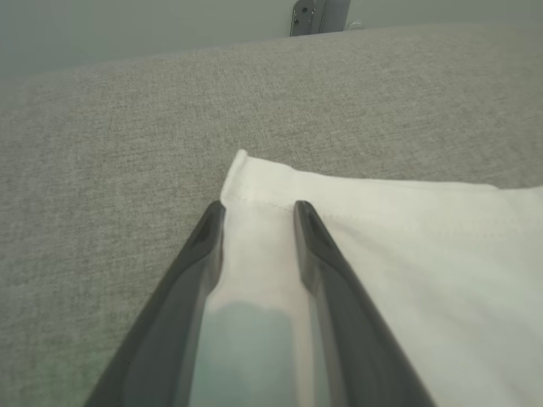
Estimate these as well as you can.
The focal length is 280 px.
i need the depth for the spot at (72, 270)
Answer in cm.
~7.8 cm

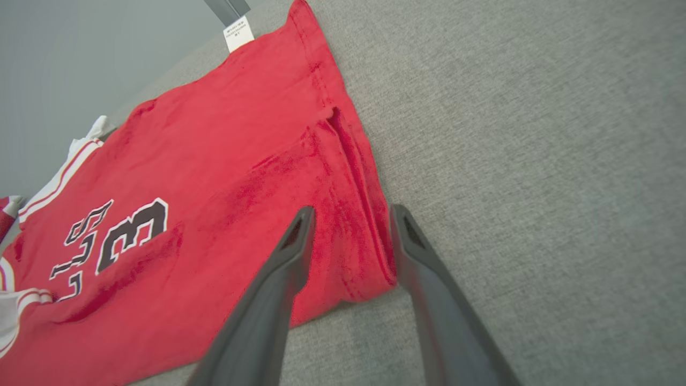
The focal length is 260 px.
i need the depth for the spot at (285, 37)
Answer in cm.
~21.5 cm

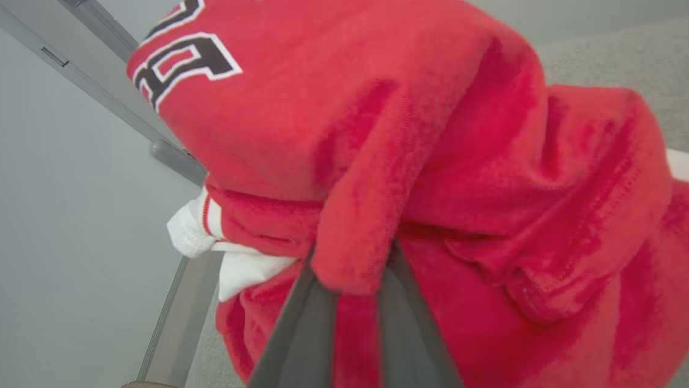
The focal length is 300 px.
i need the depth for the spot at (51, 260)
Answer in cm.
~36.9 cm

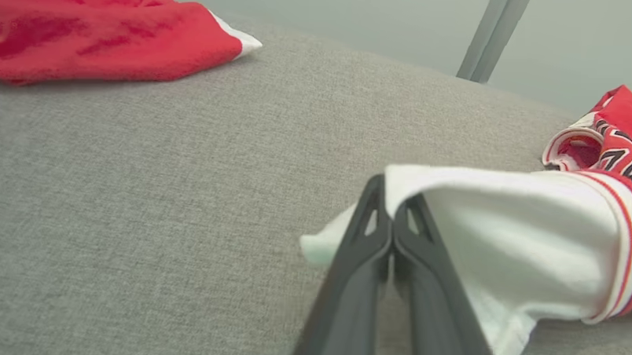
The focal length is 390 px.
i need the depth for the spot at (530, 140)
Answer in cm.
~30.9 cm

